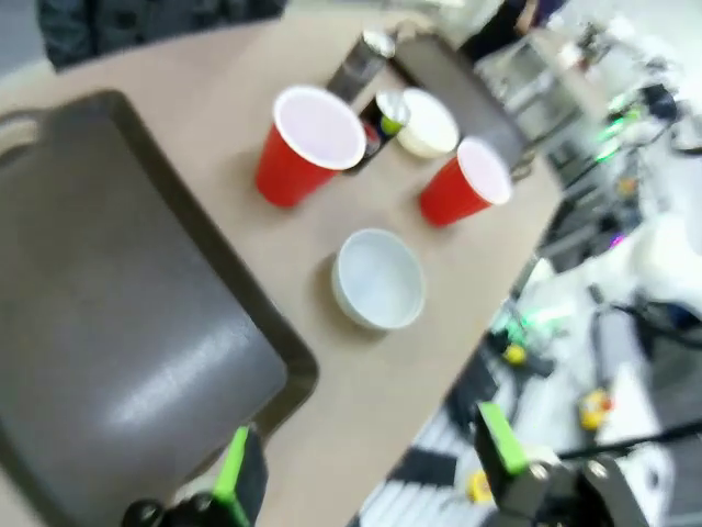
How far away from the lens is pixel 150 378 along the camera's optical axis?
0.30 m

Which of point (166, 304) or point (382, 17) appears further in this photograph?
point (382, 17)

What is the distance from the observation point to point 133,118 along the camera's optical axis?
1.137 feet

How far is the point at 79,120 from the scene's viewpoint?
314 millimetres

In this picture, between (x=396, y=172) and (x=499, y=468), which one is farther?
(x=396, y=172)

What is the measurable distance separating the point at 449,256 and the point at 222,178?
38.8cm

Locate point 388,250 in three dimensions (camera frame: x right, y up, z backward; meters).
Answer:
(0.056, 0.026, -0.479)

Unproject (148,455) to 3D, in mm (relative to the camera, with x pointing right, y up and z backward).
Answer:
(-158, -149, -274)

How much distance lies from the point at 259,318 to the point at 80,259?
6.97 inches

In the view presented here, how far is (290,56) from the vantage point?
54.9cm

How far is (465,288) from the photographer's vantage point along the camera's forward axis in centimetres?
63.6

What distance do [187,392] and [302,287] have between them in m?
0.17

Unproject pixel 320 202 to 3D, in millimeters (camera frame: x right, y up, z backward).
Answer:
(-27, 88, -496)

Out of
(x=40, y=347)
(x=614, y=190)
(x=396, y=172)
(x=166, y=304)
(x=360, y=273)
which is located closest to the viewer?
(x=40, y=347)

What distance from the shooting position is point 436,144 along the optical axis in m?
0.62

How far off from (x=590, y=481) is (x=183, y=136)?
0.44 m

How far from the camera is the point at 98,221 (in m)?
0.31

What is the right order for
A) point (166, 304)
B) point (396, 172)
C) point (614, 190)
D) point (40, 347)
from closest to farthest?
1. point (40, 347)
2. point (166, 304)
3. point (396, 172)
4. point (614, 190)

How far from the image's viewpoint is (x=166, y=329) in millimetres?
320

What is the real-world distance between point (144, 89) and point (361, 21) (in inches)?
21.64

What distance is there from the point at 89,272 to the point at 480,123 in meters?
0.76

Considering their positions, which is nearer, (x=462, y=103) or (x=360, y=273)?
(x=360, y=273)

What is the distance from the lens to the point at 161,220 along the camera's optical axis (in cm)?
34.6
